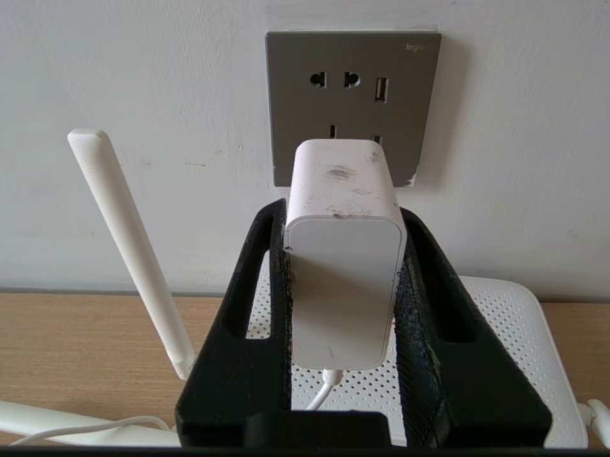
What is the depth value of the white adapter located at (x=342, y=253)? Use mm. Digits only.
103

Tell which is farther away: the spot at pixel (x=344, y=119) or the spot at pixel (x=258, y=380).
spot at pixel (x=344, y=119)

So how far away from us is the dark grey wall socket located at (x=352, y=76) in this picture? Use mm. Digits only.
206

